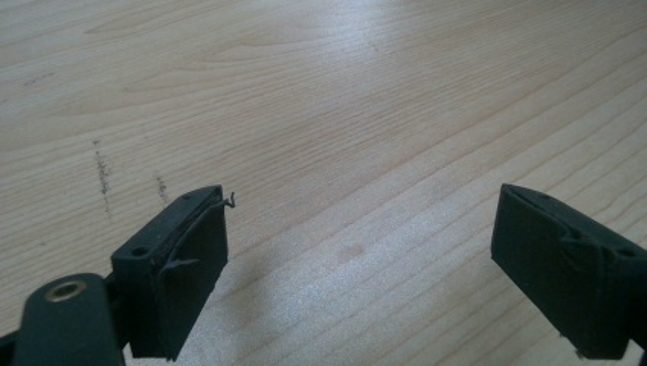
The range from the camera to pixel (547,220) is 8 cm.
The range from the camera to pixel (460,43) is 17 cm.
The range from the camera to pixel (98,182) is 13 cm.
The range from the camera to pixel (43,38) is 18 cm.
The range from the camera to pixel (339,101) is 15 cm.
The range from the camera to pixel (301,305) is 11 cm.
